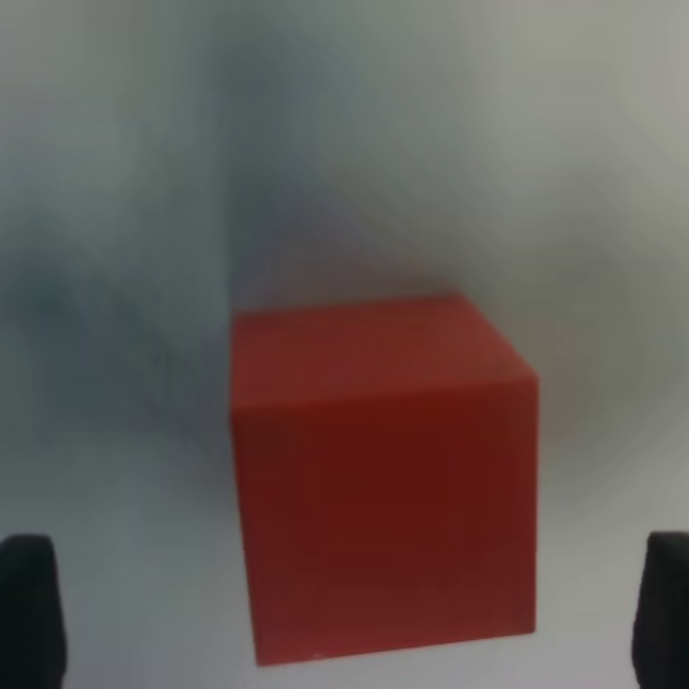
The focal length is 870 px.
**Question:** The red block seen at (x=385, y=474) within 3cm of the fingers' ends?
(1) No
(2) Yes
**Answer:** 2

